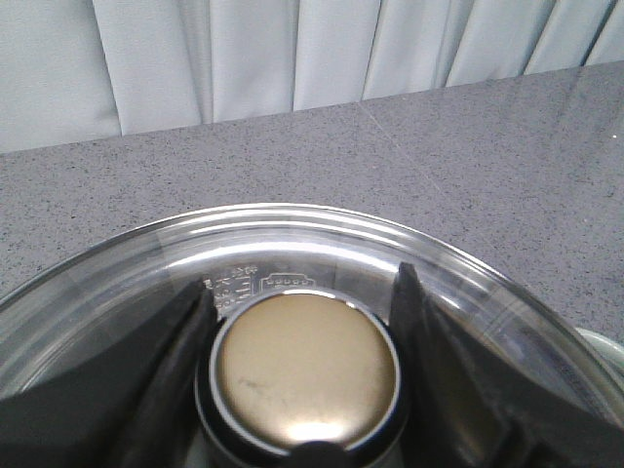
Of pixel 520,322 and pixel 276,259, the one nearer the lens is pixel 520,322.
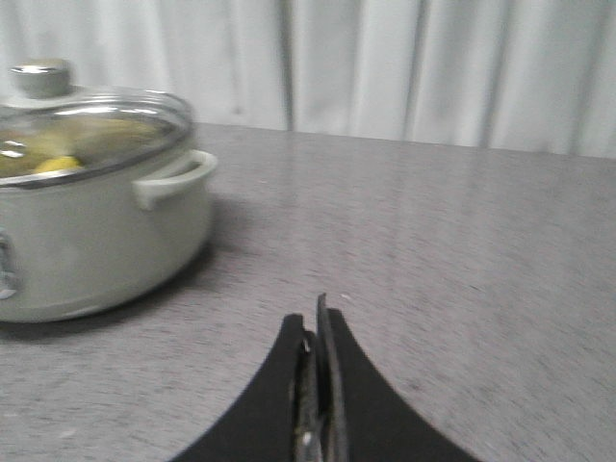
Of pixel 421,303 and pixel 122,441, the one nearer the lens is pixel 122,441.
